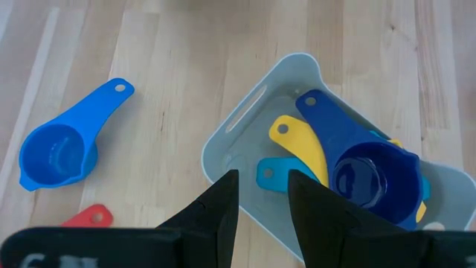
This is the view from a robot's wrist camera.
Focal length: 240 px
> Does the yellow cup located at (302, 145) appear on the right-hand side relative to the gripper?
yes
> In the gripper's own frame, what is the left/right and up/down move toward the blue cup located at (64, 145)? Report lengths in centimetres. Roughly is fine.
To line the gripper up with the blue cup located at (64, 145) in its own frame, it should move 20 cm left and 4 cm down.
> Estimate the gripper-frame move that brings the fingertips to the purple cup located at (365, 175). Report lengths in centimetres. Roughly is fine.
Go 11 cm right, 6 cm down and 11 cm forward.
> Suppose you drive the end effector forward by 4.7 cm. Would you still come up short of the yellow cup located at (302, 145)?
yes
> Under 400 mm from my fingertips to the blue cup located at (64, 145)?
yes
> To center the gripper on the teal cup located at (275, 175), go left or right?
The teal cup located at (275, 175)? right.
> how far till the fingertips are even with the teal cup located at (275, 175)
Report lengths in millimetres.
Approximately 100 mm.
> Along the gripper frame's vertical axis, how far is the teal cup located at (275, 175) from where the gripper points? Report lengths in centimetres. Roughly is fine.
The gripper's vertical error to the teal cup located at (275, 175), expressed in its own frame, is 5 cm down.
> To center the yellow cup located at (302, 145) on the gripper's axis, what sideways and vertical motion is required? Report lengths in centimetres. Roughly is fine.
Aligning the claw with the yellow cup located at (302, 145) in gripper coordinates takes 5 cm right and 3 cm down.
